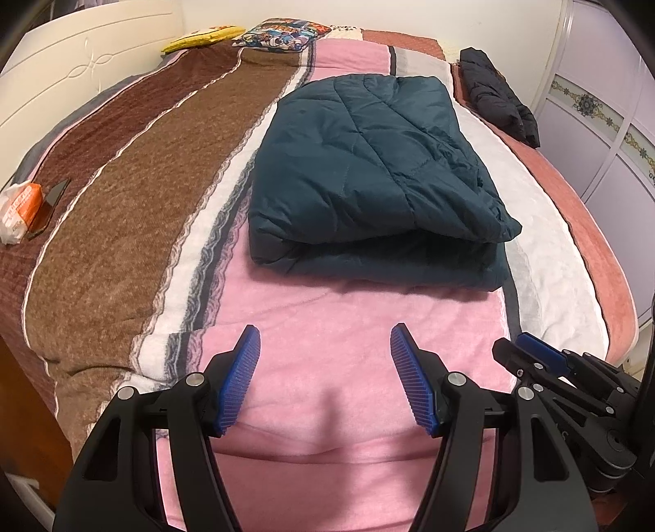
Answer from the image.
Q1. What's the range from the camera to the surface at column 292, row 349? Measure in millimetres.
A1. About 204 millimetres.

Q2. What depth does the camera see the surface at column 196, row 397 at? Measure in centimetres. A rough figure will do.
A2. About 6 centimetres.

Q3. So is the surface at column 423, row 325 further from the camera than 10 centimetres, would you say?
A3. Yes.

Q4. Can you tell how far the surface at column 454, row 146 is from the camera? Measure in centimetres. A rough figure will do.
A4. About 20 centimetres.

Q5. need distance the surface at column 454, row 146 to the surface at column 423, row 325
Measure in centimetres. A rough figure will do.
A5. About 18 centimetres.

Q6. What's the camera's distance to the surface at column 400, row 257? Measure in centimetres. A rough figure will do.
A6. About 22 centimetres.

